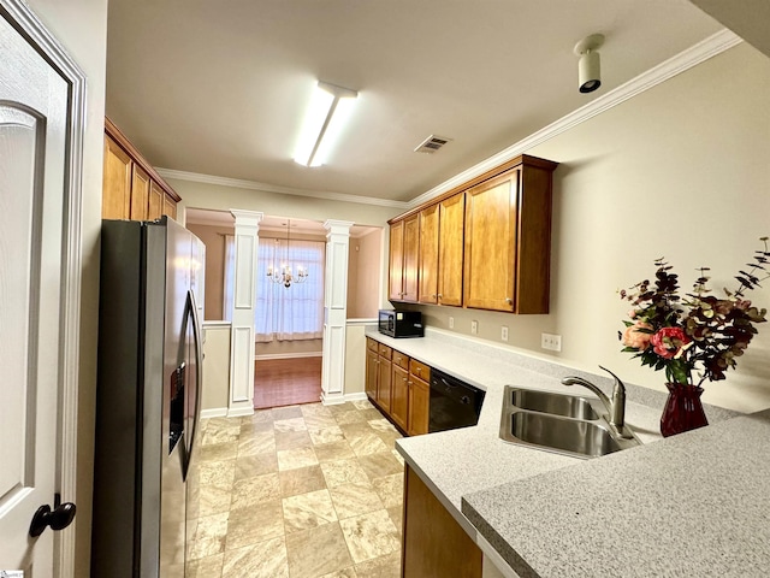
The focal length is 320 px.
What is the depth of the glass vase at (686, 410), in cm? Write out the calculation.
Endpoints: (669, 382), (669, 436)
Actual size ~ 20.4 cm
Size in pixels = 436 - 382 = 54 px
Depth = focal length * actual size / size in pixels = 320 * 20.4 / 54 = 120.9 cm
